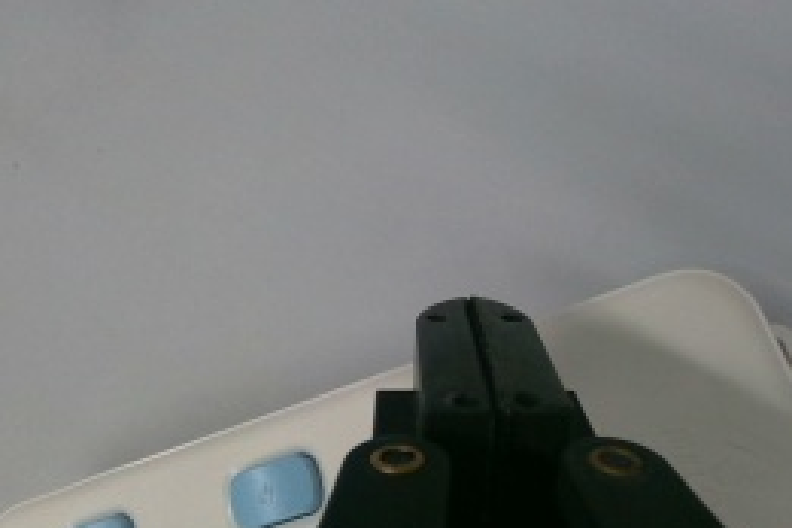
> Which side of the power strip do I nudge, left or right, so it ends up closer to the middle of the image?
right
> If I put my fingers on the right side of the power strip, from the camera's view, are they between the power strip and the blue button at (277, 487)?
no
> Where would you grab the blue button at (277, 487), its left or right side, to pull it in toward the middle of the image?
right
